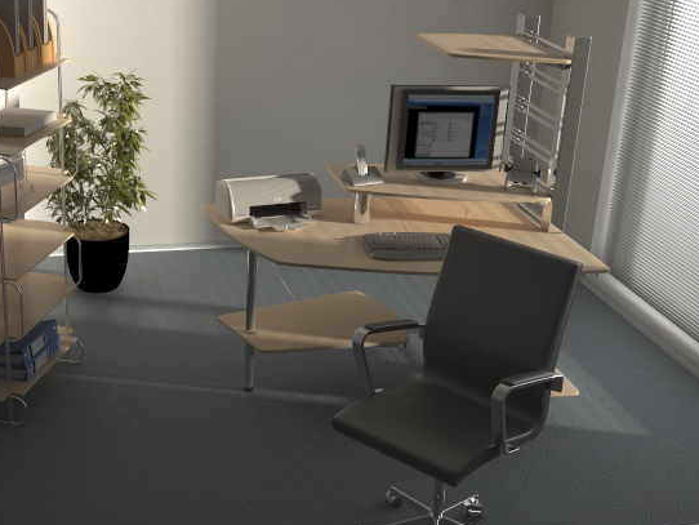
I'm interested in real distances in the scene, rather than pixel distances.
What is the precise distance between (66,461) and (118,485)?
0.27m

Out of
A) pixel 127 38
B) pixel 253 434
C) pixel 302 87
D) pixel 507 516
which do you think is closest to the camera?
pixel 507 516

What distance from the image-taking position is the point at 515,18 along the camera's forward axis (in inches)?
258

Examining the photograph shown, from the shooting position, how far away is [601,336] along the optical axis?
5737 mm

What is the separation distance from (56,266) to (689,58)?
3.39m

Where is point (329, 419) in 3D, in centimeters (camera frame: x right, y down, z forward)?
(-8, 66, 477)

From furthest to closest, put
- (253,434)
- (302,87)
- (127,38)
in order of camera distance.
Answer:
(302,87)
(127,38)
(253,434)

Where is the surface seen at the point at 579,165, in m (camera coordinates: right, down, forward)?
(1.27, -0.53, 6.39)

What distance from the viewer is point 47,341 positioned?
188 inches

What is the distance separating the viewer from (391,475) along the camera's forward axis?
4409 millimetres

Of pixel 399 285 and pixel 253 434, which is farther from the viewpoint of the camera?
pixel 399 285

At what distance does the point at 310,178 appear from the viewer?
4.92 m

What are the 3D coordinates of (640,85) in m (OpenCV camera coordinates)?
(1.48, -0.90, 5.90)

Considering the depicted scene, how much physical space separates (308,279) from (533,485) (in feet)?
6.97

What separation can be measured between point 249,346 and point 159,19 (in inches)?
80.3

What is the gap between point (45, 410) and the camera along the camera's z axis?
4.68m

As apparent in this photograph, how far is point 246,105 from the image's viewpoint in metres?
6.27

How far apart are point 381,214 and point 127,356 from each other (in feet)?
4.36

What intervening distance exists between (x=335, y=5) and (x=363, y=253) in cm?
214

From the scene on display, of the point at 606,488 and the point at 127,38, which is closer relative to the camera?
the point at 606,488

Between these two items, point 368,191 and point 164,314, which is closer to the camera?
point 368,191

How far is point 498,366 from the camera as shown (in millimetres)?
3862

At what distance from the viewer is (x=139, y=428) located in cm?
460
